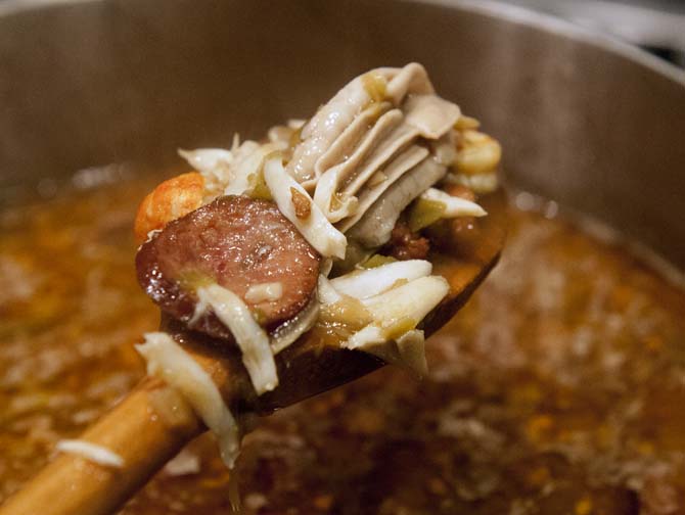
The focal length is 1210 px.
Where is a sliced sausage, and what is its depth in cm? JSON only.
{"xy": [228, 262], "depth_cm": 20.2}
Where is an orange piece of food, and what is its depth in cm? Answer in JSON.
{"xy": [169, 202], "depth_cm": 22.0}
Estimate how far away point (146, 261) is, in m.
0.201
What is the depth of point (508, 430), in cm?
29.0
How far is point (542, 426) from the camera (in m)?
0.291
